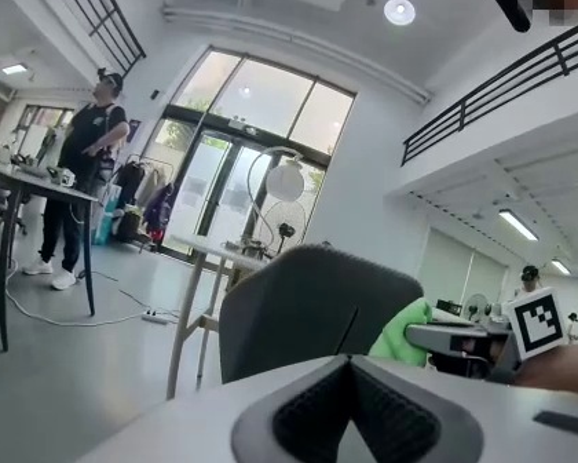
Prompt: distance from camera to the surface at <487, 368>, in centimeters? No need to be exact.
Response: 13

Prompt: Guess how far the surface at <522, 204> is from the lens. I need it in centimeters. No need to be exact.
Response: 196

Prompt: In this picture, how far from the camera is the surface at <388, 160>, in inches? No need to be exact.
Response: 149

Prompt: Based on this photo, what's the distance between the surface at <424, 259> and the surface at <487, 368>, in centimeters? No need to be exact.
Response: 447

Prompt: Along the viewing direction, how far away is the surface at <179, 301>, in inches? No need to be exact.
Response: 77

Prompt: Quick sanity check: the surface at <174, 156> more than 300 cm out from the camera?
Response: Yes

